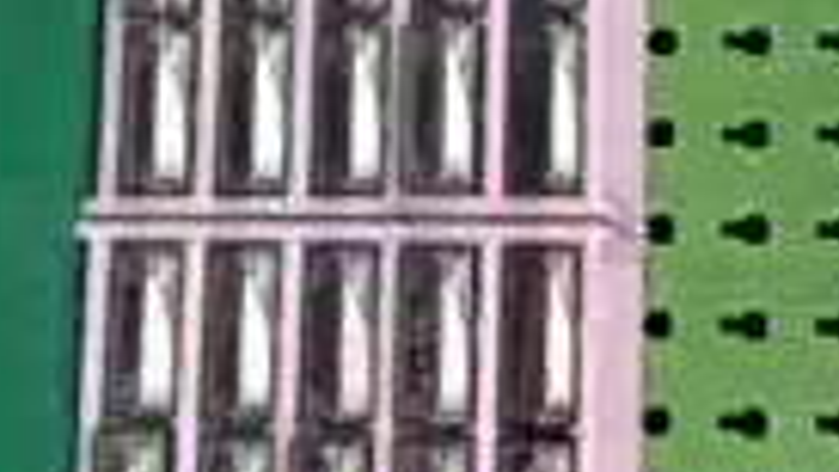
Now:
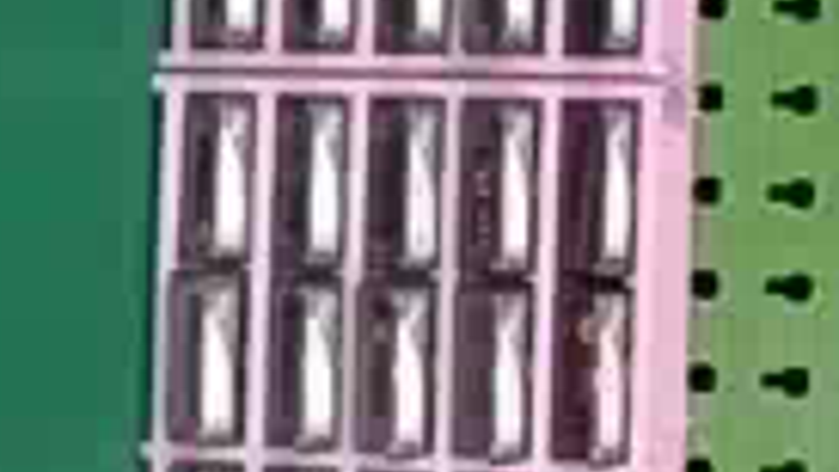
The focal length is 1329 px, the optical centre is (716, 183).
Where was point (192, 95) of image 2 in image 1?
[118, 243]
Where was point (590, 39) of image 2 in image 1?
[531, 180]
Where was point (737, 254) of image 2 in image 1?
[689, 388]
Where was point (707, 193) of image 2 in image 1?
[657, 326]
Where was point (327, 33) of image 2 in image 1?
[259, 178]
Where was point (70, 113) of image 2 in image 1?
out of view
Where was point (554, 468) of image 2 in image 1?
out of view
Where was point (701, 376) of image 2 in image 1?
out of view
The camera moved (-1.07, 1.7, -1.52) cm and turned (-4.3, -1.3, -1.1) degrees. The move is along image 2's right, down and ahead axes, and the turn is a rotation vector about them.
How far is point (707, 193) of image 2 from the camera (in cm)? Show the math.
In image 1: (657, 326)
Lens distortion: small
Corrected for the turn = (657, 326) rotated by (4.3, 1.3, 1.1) degrees = (686, 225)
Parallax in y = 225 - 193 = 32 px
Pixels from centre = 225 - 183 = 42 px
Depth = (focal length × move down - pixels from centre × move ahead) / parallax = (1329 × 1.7 - 42 × (-1.52)) / 32 = (2259.3 - (-63.84)) / 32 = 2323.14 / 32 = 72.6 cm
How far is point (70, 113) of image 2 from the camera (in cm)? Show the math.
In image 1: out of view, so can't triangulate
Depth ≈ 52.4 cm
